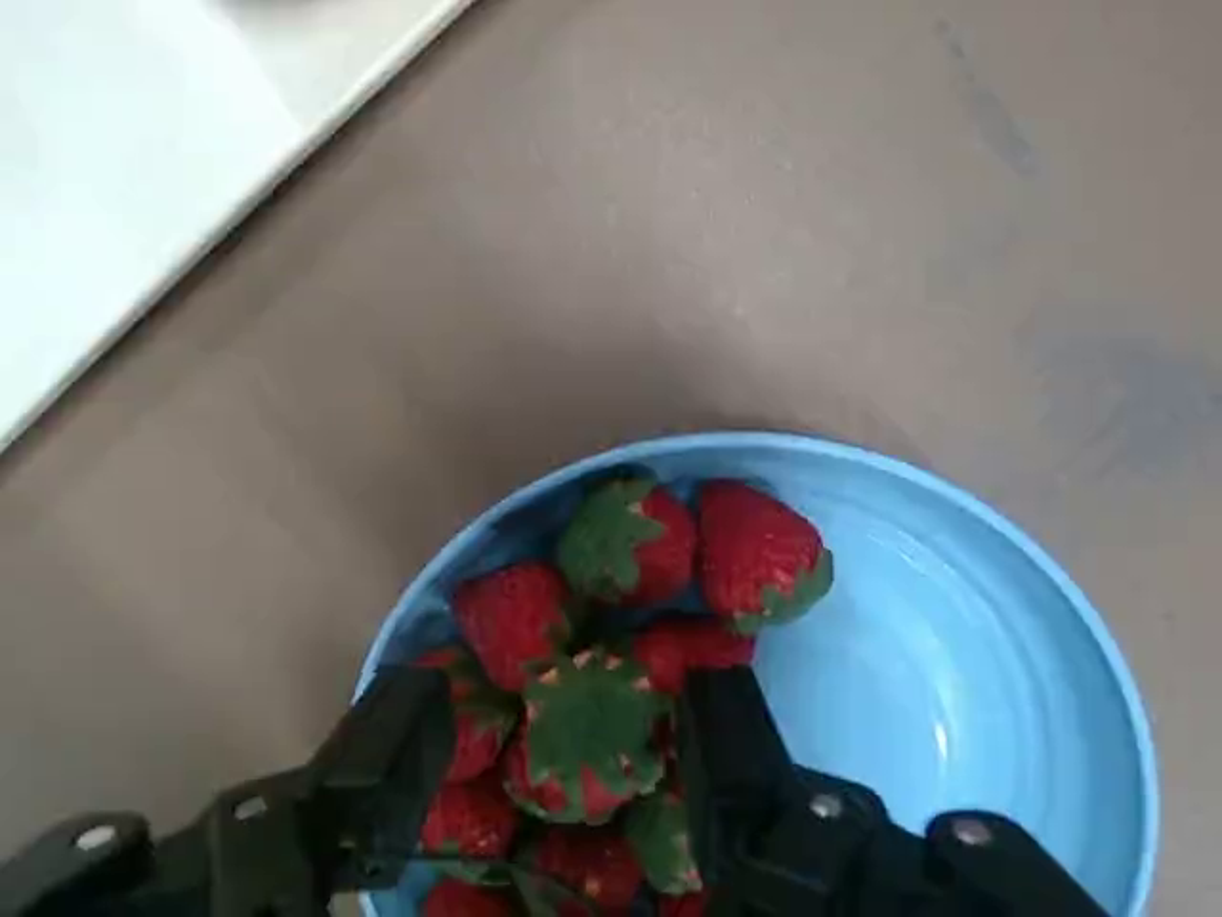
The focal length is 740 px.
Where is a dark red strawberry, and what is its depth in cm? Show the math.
Pixel: (766, 562)
Edge pixels: (762, 493), (769, 623)
Size in pixels = √((769 - 762)² + (623 - 493)²) = 130 px
Real size ≈ 3.0 cm
Depth = focal length × real size / size in pixels = 740 × 3.0 / 130 = 17.1 cm
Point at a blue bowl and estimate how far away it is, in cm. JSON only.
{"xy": [957, 677], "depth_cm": 19.2}
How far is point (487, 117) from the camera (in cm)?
18.0
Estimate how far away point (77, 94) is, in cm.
18.4
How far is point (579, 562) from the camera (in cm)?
16.9
